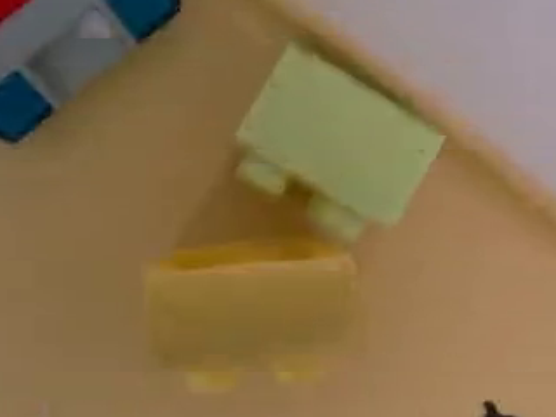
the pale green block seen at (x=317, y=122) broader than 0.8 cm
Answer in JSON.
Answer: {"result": true}
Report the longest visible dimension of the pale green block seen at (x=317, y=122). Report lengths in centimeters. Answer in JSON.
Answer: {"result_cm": 3.2}
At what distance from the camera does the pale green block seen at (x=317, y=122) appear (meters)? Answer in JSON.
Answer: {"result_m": 0.118}
